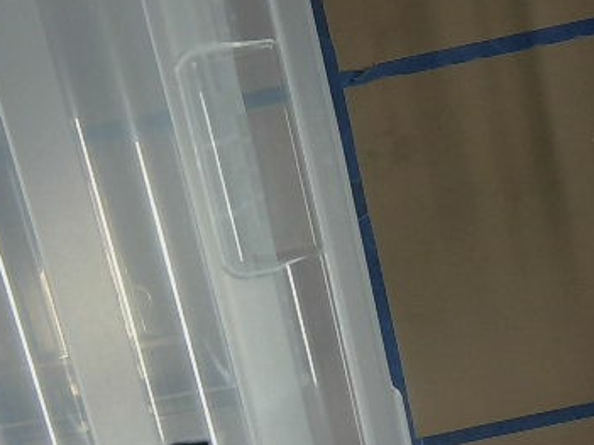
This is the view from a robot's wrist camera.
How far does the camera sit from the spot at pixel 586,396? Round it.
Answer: Approx. 19in
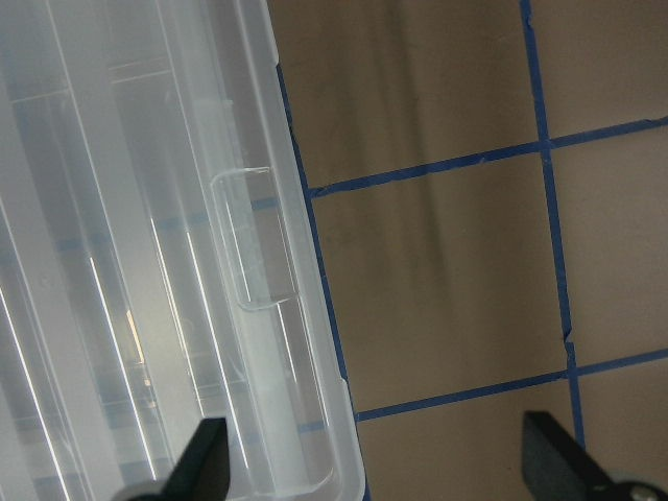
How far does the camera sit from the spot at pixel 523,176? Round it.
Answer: Approx. 19in
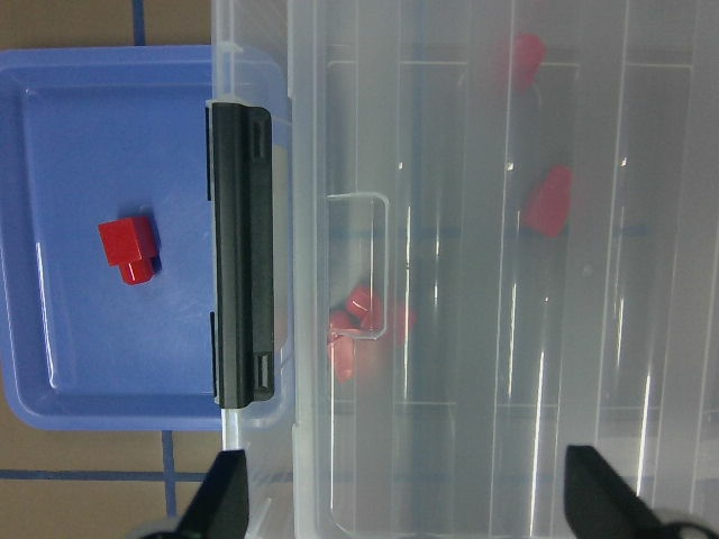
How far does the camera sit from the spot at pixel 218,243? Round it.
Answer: Approx. 12in
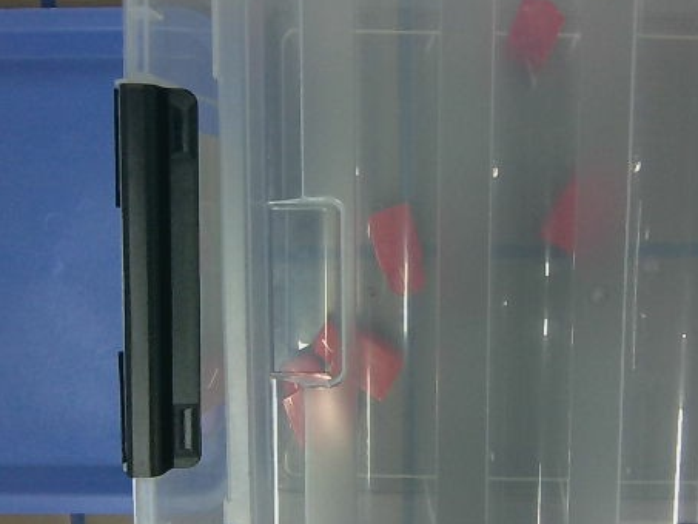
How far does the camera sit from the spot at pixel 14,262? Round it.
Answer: Approx. 20in
